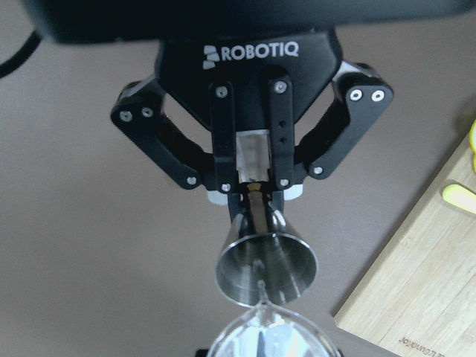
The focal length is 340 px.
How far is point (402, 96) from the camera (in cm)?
37.7
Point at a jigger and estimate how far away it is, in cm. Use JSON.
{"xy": [263, 249], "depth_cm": 17.0}
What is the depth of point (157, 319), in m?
0.461
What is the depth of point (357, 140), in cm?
16.0
